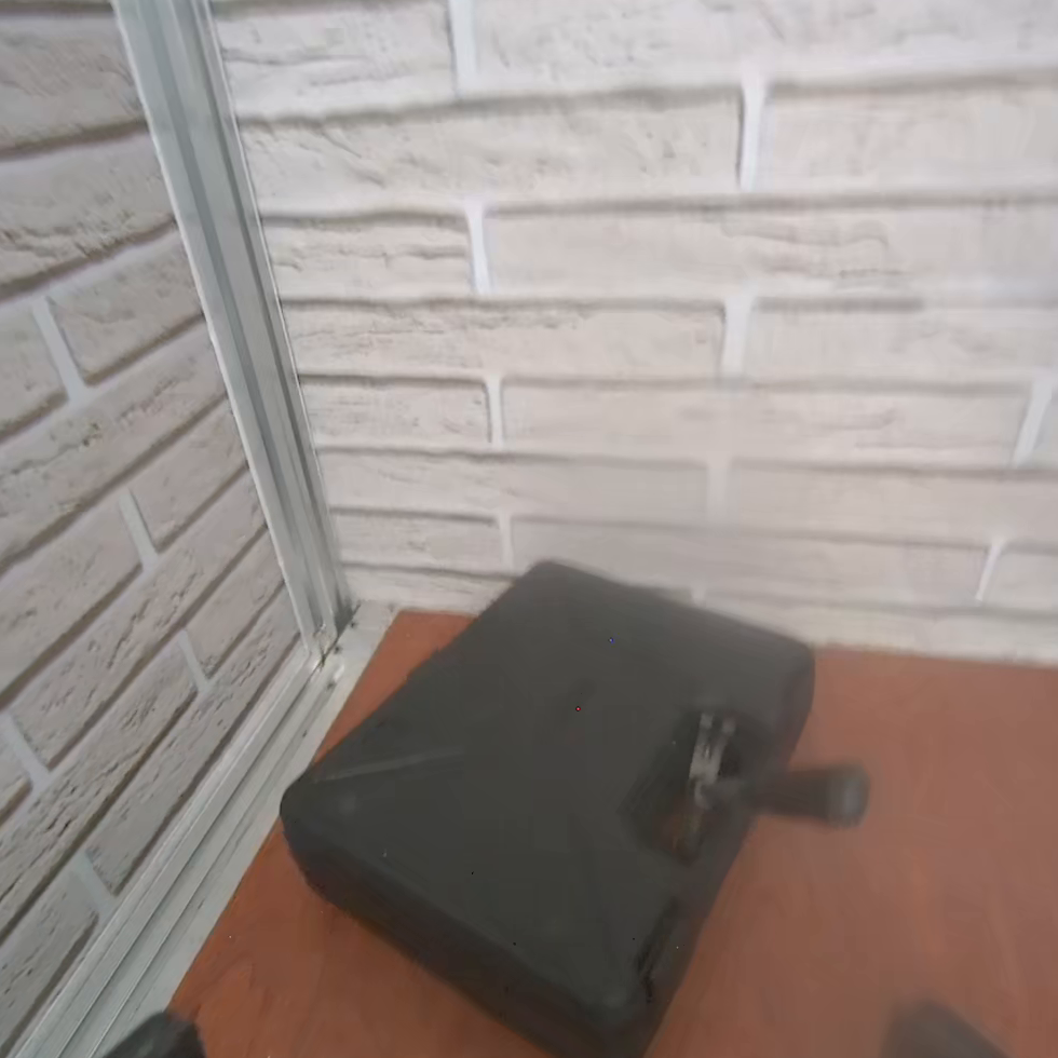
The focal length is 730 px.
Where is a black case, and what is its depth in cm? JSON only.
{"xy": [477, 825], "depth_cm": 30.9}
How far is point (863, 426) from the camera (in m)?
0.433
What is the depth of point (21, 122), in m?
0.316
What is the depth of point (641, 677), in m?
0.372
